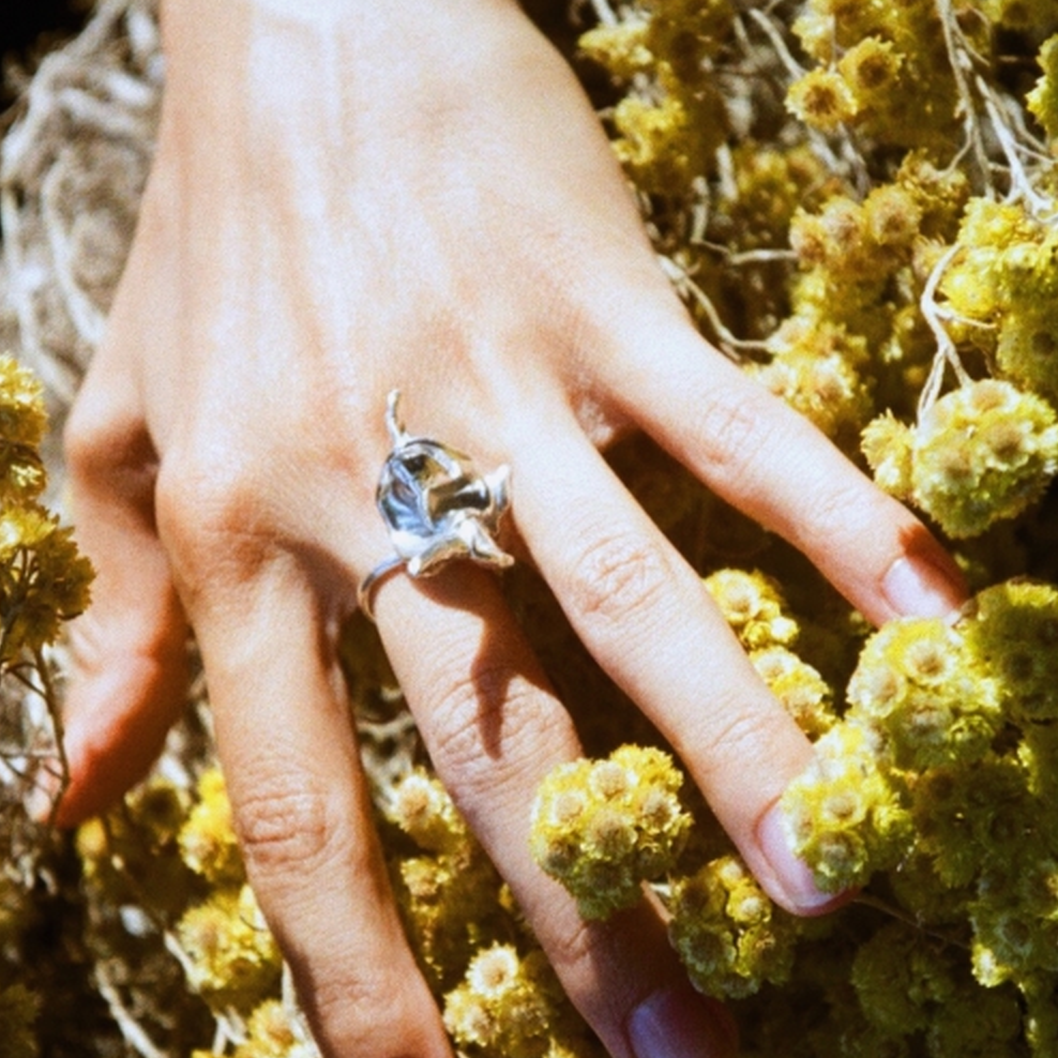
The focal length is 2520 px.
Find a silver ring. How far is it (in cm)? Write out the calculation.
Position in the image: (433, 508)
Endpoints: (395, 395), (440, 568)
Size in the image = sqrt((440 - 395)**2 + (568 - 395)**2) = 179 px
Physical size ~ 2.6 cm
Depth = focal length * physical size / size in the image = 2520 * 2.6 / 179 = 36.6 cm
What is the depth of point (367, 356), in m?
0.389
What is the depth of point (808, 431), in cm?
34.4
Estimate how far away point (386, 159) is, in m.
0.398
